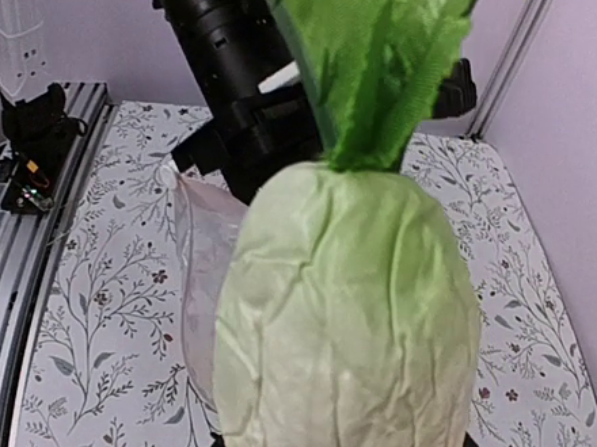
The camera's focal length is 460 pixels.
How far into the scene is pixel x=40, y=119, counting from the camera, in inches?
21 inches
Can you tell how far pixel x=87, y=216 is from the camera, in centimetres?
58 centimetres
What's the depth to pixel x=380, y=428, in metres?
0.07 metres
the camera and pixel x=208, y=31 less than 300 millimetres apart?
yes
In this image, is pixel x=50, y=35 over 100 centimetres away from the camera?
no
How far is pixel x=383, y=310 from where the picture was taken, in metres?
0.07 metres
